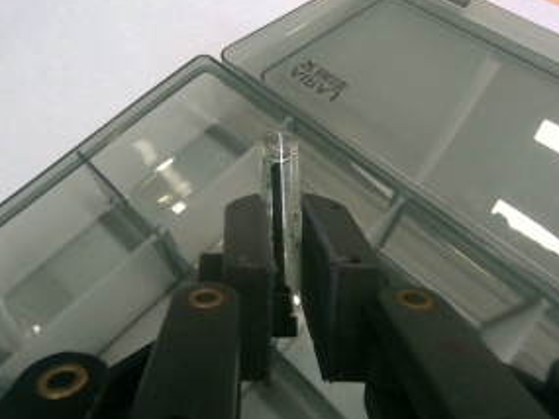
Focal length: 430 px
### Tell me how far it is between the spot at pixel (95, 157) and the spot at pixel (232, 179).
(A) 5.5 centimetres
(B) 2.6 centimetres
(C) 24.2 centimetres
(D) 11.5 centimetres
(A)

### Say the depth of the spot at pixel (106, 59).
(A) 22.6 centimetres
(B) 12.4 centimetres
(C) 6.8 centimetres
(A)

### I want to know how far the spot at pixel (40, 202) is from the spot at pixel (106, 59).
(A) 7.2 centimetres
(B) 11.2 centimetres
(B)

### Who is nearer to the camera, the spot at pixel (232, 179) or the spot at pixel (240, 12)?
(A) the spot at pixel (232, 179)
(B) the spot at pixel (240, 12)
(A)

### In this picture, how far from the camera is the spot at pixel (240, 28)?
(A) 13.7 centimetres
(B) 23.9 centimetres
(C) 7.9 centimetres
(B)

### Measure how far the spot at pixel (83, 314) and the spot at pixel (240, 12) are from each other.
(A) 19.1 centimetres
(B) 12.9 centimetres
(A)

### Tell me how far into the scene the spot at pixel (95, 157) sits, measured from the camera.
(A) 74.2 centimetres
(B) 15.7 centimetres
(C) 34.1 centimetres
(B)

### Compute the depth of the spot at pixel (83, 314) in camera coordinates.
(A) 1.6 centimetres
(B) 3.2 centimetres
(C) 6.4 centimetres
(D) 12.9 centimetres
(D)

